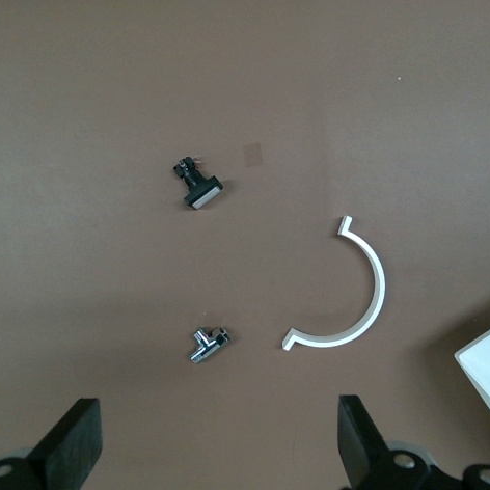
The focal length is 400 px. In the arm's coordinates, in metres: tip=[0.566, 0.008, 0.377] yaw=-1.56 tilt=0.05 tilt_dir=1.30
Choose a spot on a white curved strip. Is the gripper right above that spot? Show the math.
White curved strip: pixel (296, 336)
Where the gripper would land: (252, 278)
Offset right in the image ≈ 0.057 m
Offset up in the image ≈ -0.078 m
Image right, in the arm's axes = (cos(yaw), sin(yaw)) = (cos(-1.56), sin(-1.56)) = (0.011, -1.000)
Image up, in the arm's axes = (-sin(yaw), cos(yaw)) = (1.000, 0.011)
Move = offset right × image right + offset up × image up = 0.057 × (0.011, -1.000) + (-0.078) × (1.000, 0.011) = (-0.077, -0.058) m
Goal = tip + move = (0.566, 0.008) + (-0.077, -0.058) = (0.489, -0.050) m
Distance to move = √((-0.077)² + (-0.058)²) = 0.096 m
Lined up (within 0.02 m)? 0.096 ≥ 0.02, so no
